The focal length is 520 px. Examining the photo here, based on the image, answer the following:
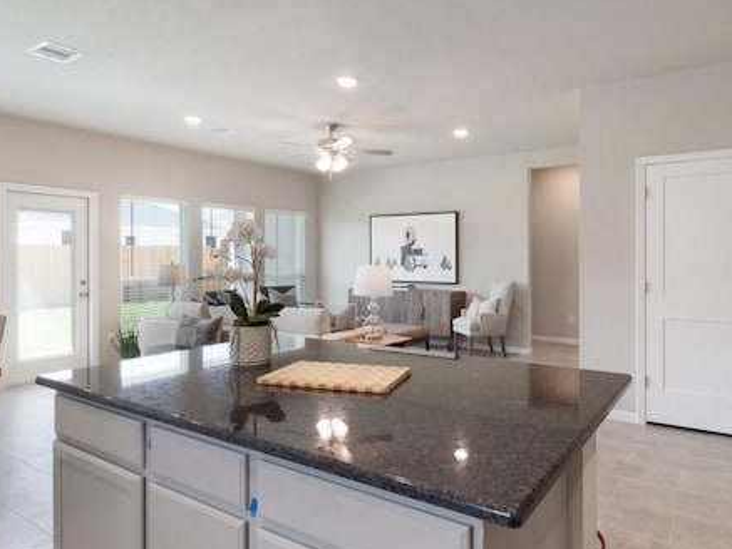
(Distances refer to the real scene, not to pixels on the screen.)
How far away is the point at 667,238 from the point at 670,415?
53.2 inches

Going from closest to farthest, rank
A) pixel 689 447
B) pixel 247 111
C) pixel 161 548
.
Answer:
pixel 161 548 < pixel 689 447 < pixel 247 111

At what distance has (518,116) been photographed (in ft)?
16.8

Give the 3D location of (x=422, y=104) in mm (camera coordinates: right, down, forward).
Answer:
(542, -1560, 4806)

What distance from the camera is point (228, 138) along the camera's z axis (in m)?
6.33

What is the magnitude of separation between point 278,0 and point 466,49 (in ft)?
4.19

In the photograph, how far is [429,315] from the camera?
7.33 meters

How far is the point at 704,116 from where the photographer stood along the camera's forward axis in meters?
3.57

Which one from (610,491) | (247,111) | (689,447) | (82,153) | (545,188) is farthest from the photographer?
(545,188)

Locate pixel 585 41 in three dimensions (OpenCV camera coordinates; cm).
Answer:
(142, -150, 327)

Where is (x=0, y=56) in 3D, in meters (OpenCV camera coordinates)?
(-2.52, -1.51, 3.91)

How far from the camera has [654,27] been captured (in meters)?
3.05

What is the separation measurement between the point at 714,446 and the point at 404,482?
344 cm

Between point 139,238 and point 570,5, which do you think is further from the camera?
point 139,238

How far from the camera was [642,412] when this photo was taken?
380 centimetres

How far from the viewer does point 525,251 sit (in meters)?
6.97

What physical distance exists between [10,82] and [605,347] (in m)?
5.25

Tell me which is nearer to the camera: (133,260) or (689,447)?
(689,447)

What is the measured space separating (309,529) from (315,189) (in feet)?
27.0

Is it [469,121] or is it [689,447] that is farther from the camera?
[469,121]

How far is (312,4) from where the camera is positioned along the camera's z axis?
117 inches

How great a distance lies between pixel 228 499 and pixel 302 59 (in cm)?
326

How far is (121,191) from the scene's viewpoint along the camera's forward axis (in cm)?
642
